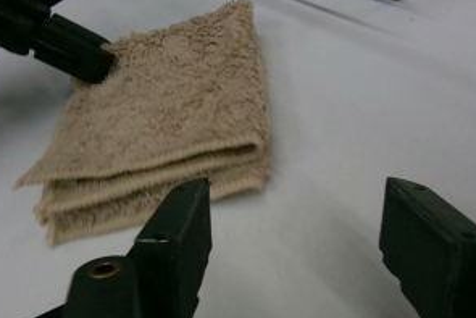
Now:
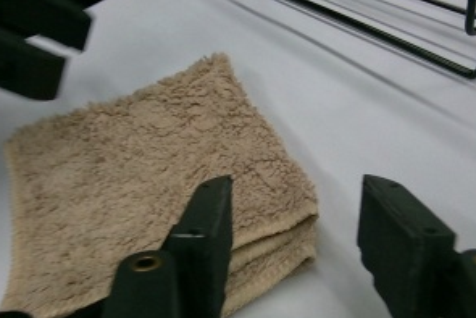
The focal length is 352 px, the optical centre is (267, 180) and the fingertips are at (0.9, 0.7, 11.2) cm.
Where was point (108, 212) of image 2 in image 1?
[119, 119]
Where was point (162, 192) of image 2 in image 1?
[159, 111]
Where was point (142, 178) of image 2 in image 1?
[150, 97]
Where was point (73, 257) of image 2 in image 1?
[87, 146]
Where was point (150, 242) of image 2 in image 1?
[139, 147]
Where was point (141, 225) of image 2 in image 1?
[137, 133]
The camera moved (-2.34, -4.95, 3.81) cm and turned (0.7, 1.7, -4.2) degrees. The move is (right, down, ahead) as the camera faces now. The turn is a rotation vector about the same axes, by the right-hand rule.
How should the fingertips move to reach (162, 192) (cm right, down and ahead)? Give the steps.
Match in image 1: (159, 111)
Lens distortion: small
Without the rotation = (159, 111) rotated by (-0.7, -1.7, 4.2) degrees = (153, 107)
Shift in y = 107 - 192 = -85 px
Pixels from centre = 107 - 180 = -73 px
Depth = (focal length * move down - pixels from centre * move ahead) / shift = (352 * (-4.95) - (-73) * 3.81) / (-85) = (-1742.4 - (-278.13)) / (-85) = -1464.27 / (-85) = 17.2 cm
Right of the camera = (x - centre x) * depth / focal length = (162 - 267) * 17.2 / 352 = -5.1 cm
Down from the camera = (y - centre y) * depth / focal length = (192 - 180) * 17.2 / 352 = 0.6 cm
From the fingertips = (right, down, depth) - fingertips = (-5.1, 0.6, 17.2) - (0.9, 0.7, 11.2) = (-6.0, -0.1, 6.0) cm
Would the fingertips close on that exact spot? no
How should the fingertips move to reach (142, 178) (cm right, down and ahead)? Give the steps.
Match in image 1: (150, 97)
Lens distortion: small
Without the rotation = (150, 97) rotated by (-0.7, -1.7, 4.2) degrees = (145, 92)
Shift in y = 92 - 178 = -86 px
Pixels from centre = 92 - 180 = -88 px
Depth = (focal length * move down - pixels from centre * move ahead) / shift = (352 * (-4.95) - (-88) * 3.81) / (-86) = (-1742.4 - (-335.28)) / (-86) = -1407.12 / (-86) = 16.4 cm
Right of the camera = (x - centre x) * depth / focal length = (142 - 267) * 16.4 / 352 = -5.8 cm
Down from the camera = (y - centre y) * depth / focal length = (178 - 180) * 16.4 / 352 = -0.1 cm
From the fingertips = (right, down, depth) - fingertips = (-5.8, -0.1, 16.4) - (0.9, 0.7, 11.2) = (-6.7, -0.8, 5.2) cm
Would the fingertips close on that exact spot? no
